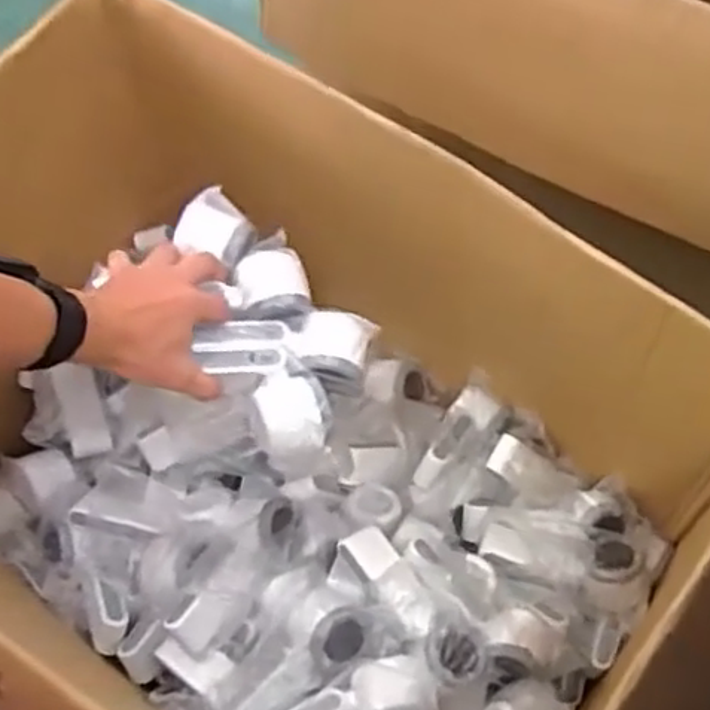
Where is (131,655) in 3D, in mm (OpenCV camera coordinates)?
(-198, 271, 793)

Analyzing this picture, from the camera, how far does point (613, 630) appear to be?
31.96 inches

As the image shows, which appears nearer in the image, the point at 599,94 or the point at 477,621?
the point at 477,621

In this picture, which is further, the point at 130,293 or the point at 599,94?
the point at 599,94

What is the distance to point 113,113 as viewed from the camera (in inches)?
40.40

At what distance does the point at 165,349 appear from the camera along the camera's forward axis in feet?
2.216

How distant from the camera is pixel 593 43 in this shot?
0.840m

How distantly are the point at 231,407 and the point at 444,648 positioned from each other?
0.268 m

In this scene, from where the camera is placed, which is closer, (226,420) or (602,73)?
(226,420)

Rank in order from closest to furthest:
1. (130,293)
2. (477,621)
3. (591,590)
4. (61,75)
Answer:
(130,293) < (477,621) < (591,590) < (61,75)

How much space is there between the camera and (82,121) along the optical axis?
1.034 meters

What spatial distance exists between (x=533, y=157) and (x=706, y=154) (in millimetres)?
174

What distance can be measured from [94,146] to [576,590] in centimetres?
69.6

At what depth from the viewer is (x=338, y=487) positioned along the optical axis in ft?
2.924

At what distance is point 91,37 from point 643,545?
75.2cm

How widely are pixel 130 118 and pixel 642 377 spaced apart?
60.7 cm

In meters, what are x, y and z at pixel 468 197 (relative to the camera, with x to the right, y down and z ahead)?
(0.094, -0.123, 0.742)

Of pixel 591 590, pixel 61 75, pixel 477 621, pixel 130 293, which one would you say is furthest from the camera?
pixel 61 75

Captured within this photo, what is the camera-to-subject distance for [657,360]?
734 mm

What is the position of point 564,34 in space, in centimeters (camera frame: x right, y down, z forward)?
(19.5, -28.6, 85.1)

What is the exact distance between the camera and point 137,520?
2.831 ft

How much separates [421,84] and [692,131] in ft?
0.898

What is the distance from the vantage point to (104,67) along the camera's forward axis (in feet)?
3.307
